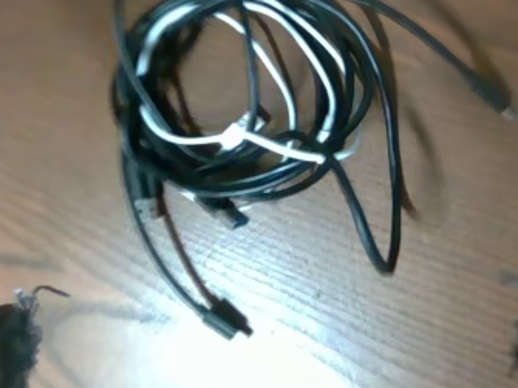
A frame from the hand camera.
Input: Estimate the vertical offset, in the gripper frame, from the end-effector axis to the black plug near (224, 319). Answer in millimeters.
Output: 124 millimeters down
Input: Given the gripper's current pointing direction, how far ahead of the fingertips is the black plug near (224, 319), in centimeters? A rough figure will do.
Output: 15 centimeters
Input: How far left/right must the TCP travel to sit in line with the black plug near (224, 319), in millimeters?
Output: 22 millimeters left
